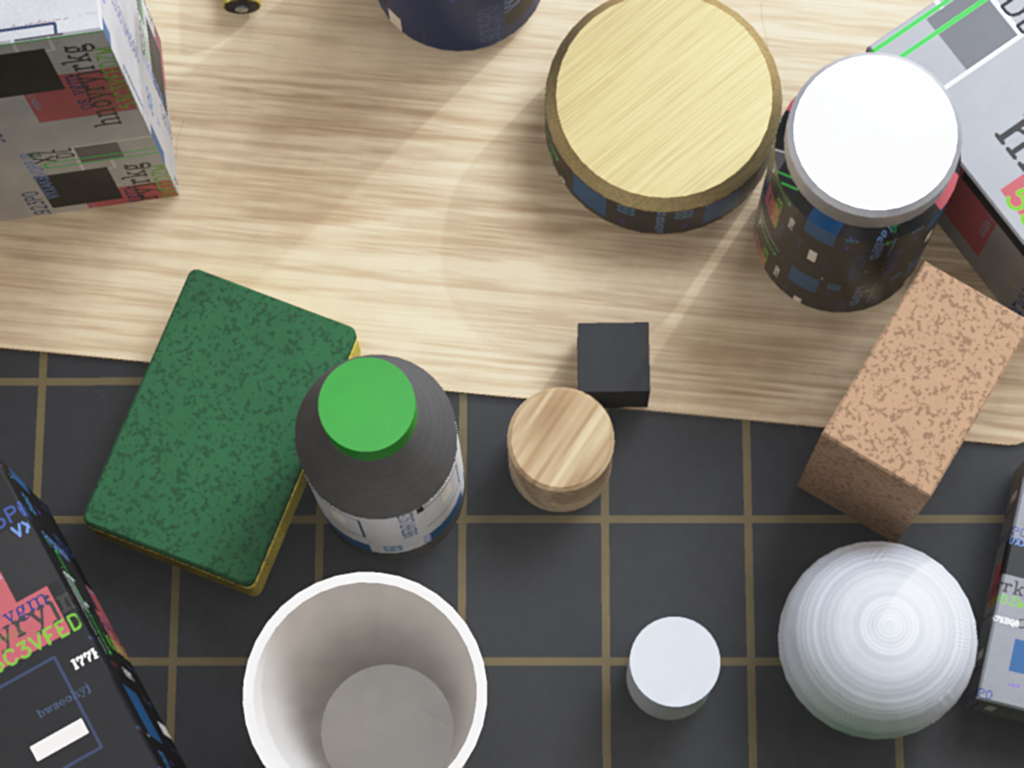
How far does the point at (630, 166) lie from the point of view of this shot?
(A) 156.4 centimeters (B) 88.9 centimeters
B
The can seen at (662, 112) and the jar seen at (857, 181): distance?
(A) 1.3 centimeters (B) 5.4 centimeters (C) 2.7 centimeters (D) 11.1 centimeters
D
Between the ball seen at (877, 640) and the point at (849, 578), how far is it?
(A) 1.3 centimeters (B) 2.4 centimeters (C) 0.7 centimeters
B
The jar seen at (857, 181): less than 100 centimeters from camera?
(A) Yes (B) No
A
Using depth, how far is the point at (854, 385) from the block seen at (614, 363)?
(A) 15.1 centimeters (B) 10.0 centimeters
B
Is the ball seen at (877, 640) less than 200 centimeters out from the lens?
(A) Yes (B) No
A
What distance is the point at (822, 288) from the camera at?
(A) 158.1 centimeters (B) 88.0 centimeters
B
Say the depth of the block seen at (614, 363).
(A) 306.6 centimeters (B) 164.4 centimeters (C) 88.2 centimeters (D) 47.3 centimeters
C
